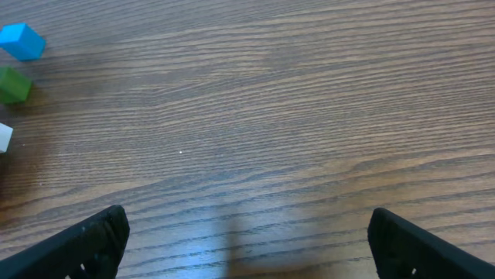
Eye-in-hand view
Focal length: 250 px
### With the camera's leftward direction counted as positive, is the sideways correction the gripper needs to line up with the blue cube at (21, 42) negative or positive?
Positive

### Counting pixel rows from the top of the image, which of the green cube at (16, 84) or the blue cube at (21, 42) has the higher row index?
The green cube

